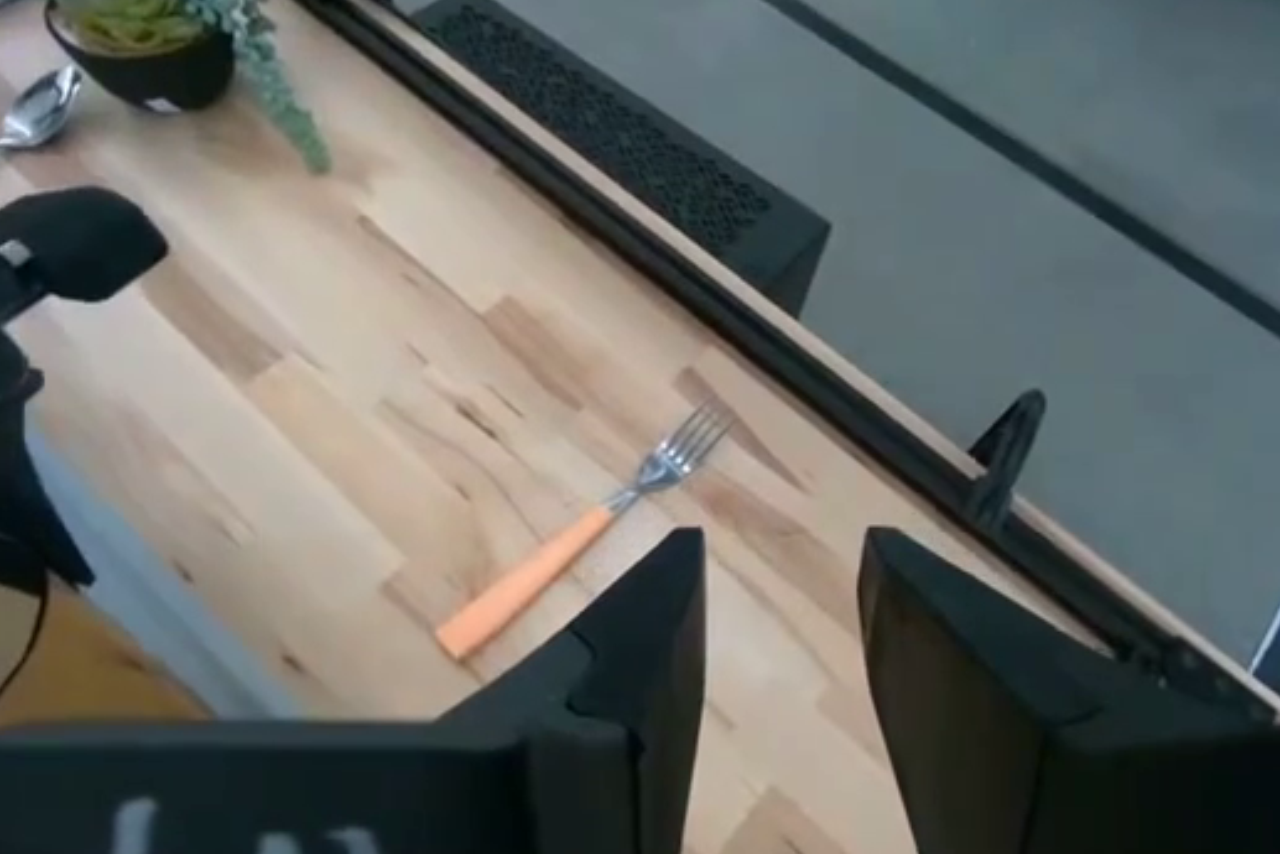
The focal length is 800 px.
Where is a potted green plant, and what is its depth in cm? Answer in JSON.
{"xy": [162, 35], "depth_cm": 49.7}
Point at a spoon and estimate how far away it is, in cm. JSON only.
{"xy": [40, 110], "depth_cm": 52.6}
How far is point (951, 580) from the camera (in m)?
0.087
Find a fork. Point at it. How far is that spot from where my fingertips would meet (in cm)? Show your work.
Where the fingertips would meet: pixel (784, 564), depth ~ 10.9 cm
Fork: pixel (689, 444), depth ~ 48.1 cm
Forward = object depth - fingertip depth = 48.1 - 10.9 = 37.2 cm
Right of the fingertips ~ -2.0 cm
Down from the fingertips ~ -0.9 cm
Total distance = sqrt(forward**2 + right**2 + down**2) = sqrt(37.2**2 + (-2.0)**2 + (-0.9)**2) = 37.3 cm
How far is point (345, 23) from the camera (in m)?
0.603
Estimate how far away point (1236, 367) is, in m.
1.661
